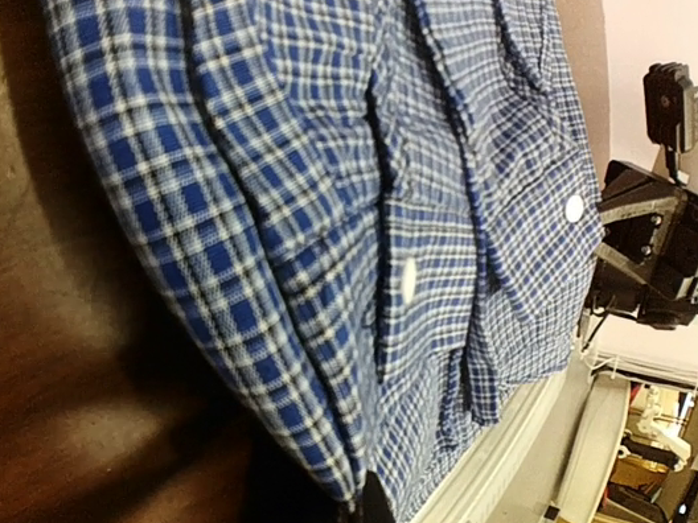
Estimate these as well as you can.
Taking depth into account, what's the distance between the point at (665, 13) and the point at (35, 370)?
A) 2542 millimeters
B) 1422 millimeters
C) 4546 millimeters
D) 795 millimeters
D) 795 millimeters
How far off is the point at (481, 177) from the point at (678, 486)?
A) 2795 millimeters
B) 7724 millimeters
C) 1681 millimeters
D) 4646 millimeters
D) 4646 millimeters
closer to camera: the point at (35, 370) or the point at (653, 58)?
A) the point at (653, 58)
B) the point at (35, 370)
B) the point at (35, 370)
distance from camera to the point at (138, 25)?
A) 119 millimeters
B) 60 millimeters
B) 60 millimeters
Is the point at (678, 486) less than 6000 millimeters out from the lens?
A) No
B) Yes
B) Yes
